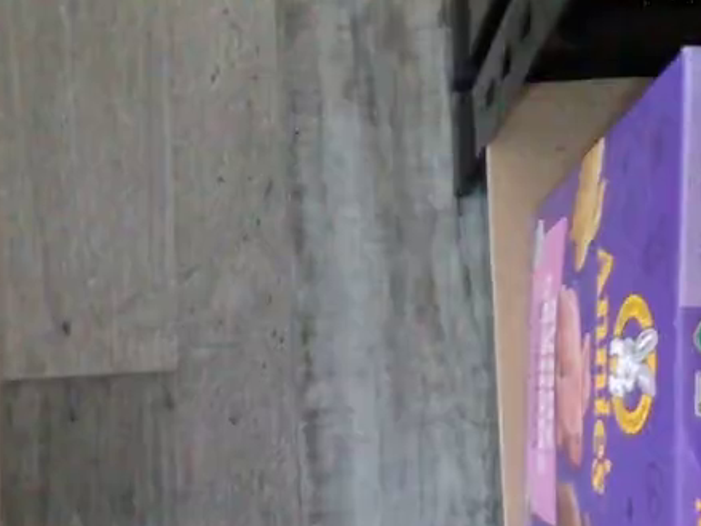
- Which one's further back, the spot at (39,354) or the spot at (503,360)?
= spot at (39,354)
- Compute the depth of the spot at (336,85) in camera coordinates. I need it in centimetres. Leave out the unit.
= 49.5
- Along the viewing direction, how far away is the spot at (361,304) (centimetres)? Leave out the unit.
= 47.8
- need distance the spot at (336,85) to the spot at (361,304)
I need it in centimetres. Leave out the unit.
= 11.2
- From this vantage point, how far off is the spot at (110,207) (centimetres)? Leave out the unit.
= 48.1
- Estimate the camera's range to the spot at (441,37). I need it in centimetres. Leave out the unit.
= 50.1
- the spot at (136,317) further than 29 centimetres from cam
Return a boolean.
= true
